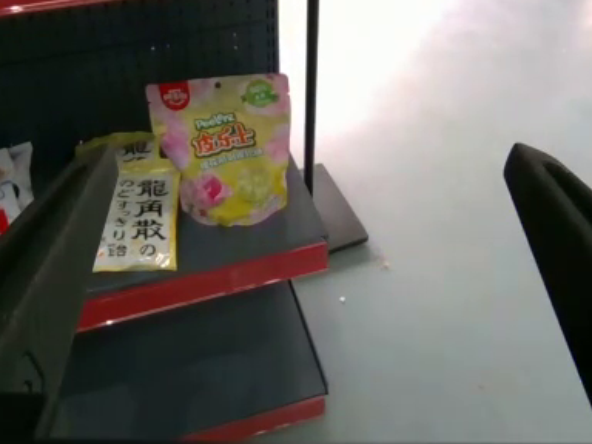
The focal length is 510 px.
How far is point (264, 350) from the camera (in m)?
1.015
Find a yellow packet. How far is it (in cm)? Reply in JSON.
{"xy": [221, 117], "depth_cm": 62.1}
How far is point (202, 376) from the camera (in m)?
0.976
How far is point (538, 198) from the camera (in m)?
0.112
